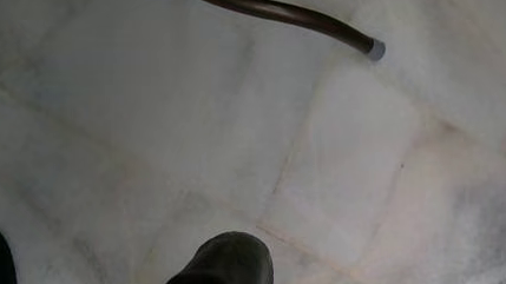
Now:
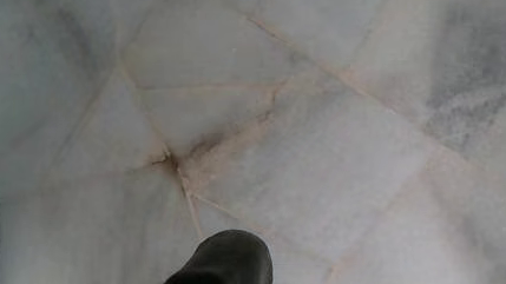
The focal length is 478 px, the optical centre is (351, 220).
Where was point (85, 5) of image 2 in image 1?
[98, 233]
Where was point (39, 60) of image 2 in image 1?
out of view
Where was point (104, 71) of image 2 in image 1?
out of view
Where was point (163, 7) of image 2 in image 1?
[173, 226]
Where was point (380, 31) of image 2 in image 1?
[389, 223]
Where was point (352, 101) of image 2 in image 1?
out of view
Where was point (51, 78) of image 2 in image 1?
out of view
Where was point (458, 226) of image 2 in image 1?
out of view
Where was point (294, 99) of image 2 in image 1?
out of view
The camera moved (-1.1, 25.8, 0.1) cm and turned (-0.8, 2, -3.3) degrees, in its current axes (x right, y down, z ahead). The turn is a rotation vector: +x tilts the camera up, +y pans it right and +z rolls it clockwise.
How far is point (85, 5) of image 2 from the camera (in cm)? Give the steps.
Match in image 1: (98, 233)
Lens distortion: small
Without the rotation = (98, 233) rotated by (0.8, -2, 3.3) degrees = (76, 211)
Shift in y = 211 - 5 = 206 px
Pixels from centre = 211 - 220 = -9 px
Depth = (focal length * move down - pixels from centre * move ahead) / shift = (478 * 25.8 - (-9) * 0.1) / 206 = (12332.4 - (-0.9)) / 206 = 12333.3 / 206 = 59.9 cm
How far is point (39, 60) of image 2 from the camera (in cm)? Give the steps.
Match in image 1: out of view, so can't triangulate
Estimated depth: about 58.8 cm
